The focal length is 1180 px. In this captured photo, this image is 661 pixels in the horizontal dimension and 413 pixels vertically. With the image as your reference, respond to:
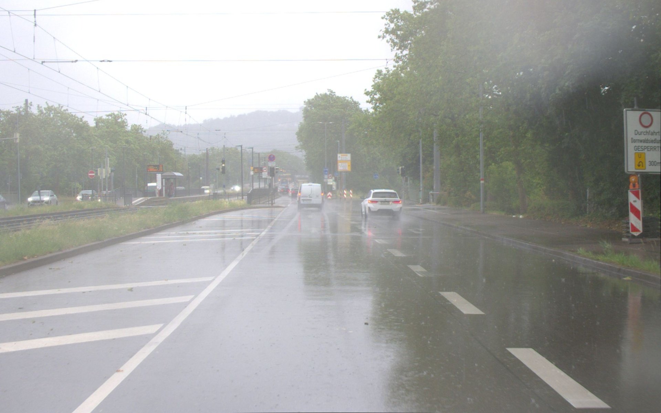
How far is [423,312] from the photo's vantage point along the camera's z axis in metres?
18.6

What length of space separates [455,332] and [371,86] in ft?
13.4

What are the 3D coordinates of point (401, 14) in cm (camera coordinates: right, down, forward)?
(116, -293, 1853)

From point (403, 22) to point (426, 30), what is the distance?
0.38 metres

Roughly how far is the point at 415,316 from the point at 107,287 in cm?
481

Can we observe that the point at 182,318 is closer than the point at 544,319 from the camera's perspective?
Yes

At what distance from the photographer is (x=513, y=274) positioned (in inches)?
732

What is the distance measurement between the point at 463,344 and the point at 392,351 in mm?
1138

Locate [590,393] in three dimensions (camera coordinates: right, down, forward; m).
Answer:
(1.98, 1.43, 8.90)

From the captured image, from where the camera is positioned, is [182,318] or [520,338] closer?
[182,318]

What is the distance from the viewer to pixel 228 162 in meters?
18.7

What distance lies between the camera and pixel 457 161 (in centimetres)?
1865

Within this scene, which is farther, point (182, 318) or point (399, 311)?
point (399, 311)

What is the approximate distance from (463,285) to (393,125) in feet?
8.99

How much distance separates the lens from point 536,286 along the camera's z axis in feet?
60.3

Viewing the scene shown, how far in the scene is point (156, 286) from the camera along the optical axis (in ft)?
58.9

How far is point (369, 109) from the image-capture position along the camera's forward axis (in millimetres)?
18644

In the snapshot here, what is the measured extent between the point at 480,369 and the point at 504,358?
426 mm

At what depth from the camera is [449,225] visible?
18.6 metres

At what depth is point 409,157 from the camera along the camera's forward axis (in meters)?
18.6

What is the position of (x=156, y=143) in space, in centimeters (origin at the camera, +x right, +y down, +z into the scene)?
(-275, -94, 1886)
